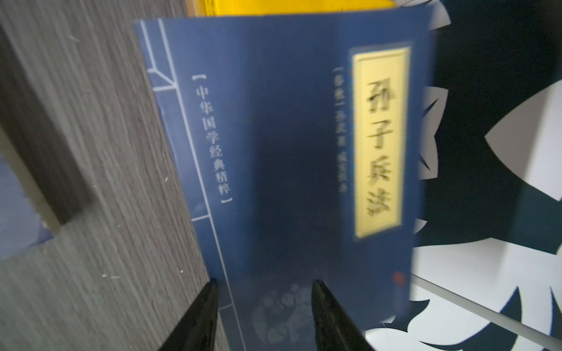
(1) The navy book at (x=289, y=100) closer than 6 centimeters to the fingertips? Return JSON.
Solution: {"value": false}
